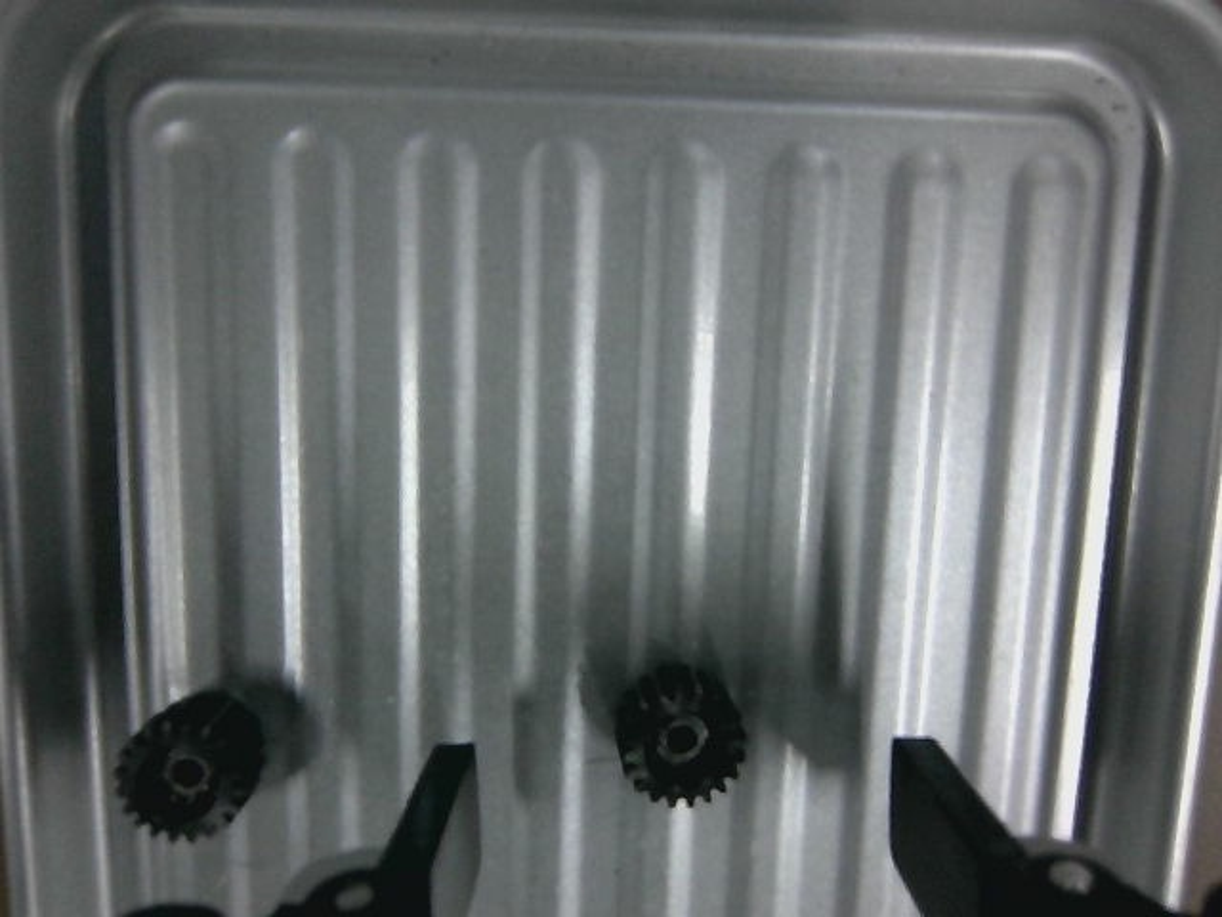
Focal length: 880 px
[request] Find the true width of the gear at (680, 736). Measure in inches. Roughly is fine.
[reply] Just about 1 in.
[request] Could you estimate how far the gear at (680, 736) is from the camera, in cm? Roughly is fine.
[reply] Roughly 15 cm.
